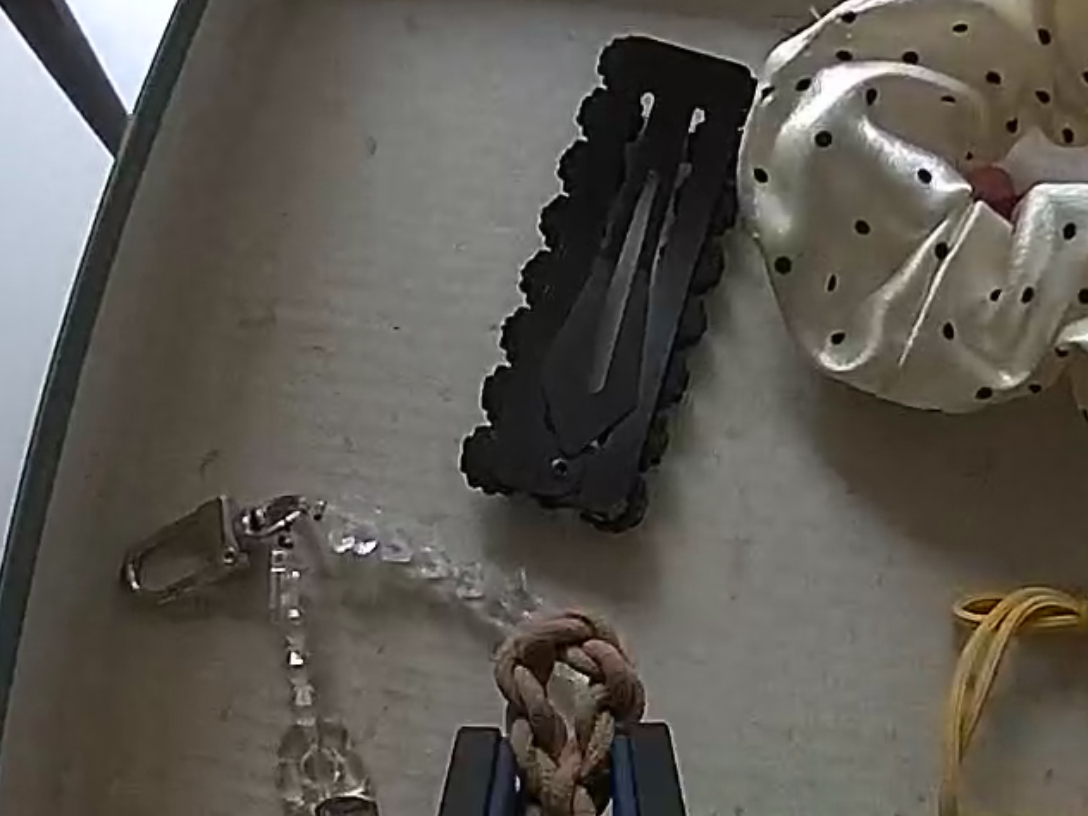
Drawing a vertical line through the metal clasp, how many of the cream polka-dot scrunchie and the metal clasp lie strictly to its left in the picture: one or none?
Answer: none
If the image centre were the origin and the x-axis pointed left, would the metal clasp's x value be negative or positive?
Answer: positive
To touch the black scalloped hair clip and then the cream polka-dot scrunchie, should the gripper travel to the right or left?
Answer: right
